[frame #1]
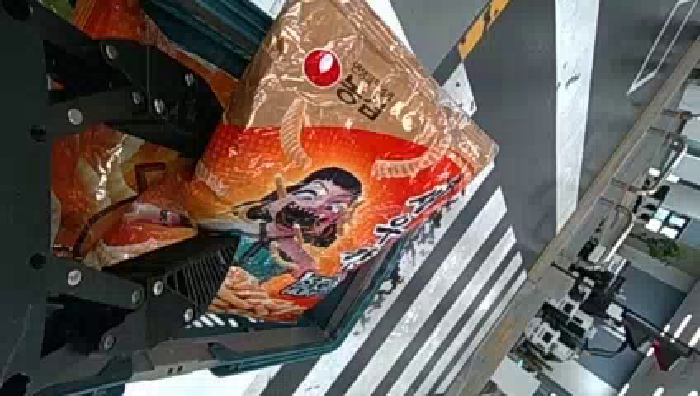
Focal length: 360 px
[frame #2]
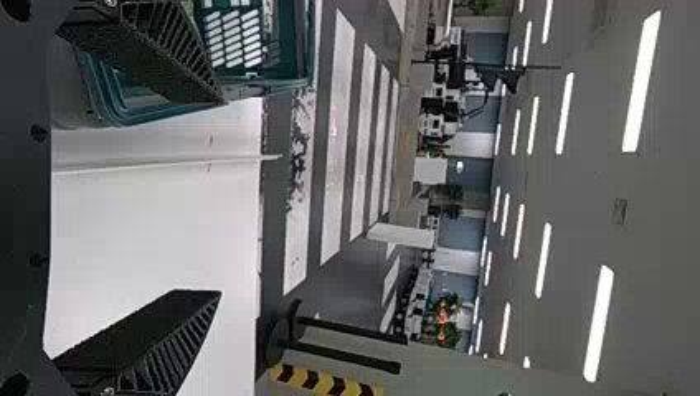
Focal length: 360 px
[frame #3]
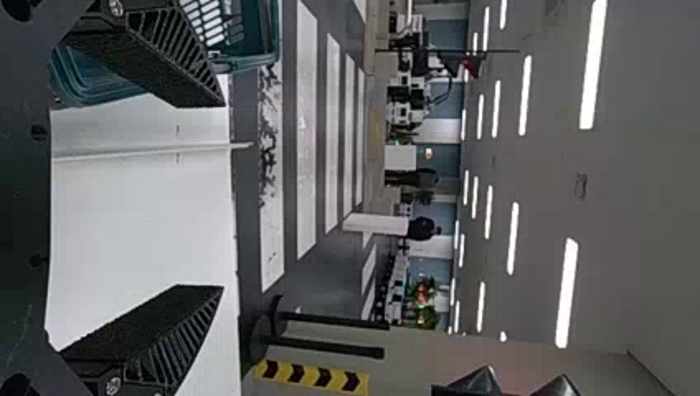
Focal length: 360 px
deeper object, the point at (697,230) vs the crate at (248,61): point at (697,230)
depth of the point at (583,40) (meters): 3.79
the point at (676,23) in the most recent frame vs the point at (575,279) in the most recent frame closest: point at (676,23) in the most recent frame
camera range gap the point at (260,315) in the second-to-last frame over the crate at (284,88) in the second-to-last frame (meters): 1.91
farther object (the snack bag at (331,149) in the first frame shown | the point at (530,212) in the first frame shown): point at (530,212) in the first frame shown
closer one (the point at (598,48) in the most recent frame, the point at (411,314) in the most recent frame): point at (598,48) in the most recent frame
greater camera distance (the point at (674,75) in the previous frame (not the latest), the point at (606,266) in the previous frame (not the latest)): point at (606,266) in the previous frame (not the latest)
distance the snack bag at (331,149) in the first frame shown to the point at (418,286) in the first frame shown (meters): 2.79
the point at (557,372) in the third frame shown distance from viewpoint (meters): 2.45
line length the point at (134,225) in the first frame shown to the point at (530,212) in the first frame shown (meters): 4.38
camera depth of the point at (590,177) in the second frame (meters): 4.34
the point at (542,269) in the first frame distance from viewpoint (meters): 5.80
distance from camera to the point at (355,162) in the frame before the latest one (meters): 4.07
